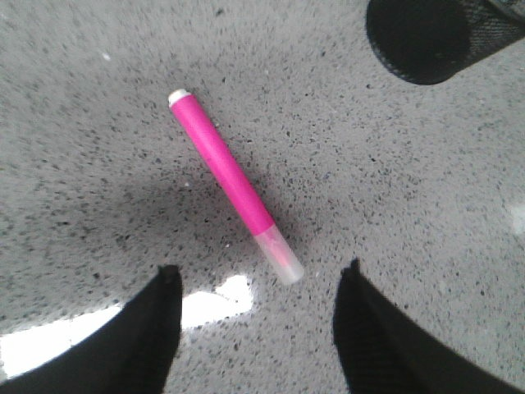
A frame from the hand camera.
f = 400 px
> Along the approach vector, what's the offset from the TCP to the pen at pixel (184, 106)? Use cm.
13.6
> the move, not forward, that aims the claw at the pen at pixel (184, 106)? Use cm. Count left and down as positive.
+4.3, -3.0
